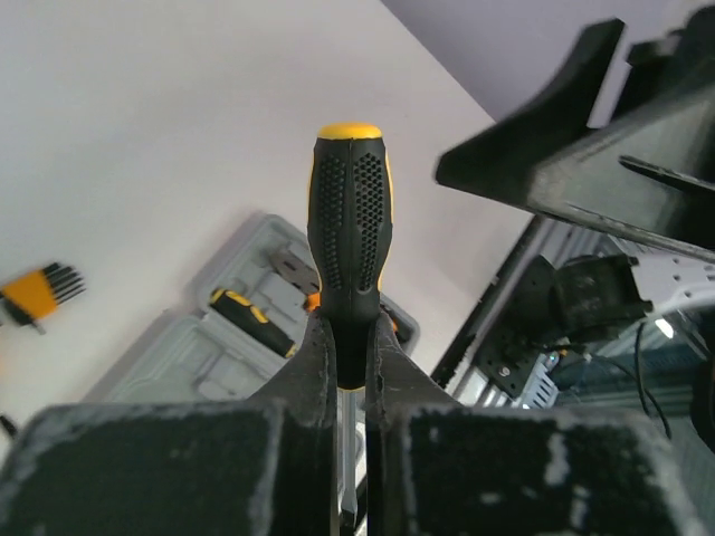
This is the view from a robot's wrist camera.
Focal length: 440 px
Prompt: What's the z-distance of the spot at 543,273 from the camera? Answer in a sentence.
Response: The photo places the spot at 543,273 at a depth of 22.7 inches.

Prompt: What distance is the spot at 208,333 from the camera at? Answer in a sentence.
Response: The range from the camera to the spot at 208,333 is 14.6 inches.

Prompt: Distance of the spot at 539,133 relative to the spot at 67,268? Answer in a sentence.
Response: As the crow flies, the spot at 67,268 to the spot at 539,133 is 14.3 inches.

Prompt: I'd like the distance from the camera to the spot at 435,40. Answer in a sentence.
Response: The photo places the spot at 435,40 at a depth of 27.5 inches.

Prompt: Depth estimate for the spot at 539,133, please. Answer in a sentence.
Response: Looking through the camera, the spot at 539,133 is about 8.1 inches away.

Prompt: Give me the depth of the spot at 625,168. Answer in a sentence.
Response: In camera coordinates, the spot at 625,168 has a depth of 5.7 inches.

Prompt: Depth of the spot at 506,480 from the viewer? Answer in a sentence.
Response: The z-distance from the camera to the spot at 506,480 is 1.2 inches.

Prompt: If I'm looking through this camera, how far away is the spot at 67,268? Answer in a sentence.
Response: The camera depth at the spot at 67,268 is 13.9 inches.

